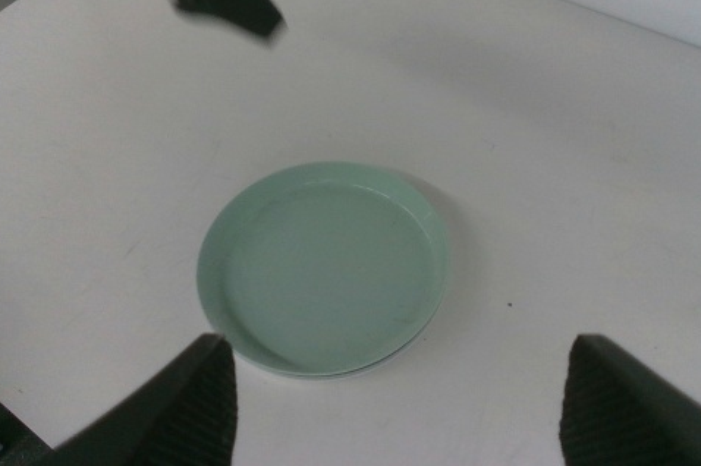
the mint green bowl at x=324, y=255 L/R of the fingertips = Left
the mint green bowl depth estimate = 51.0 centimeters
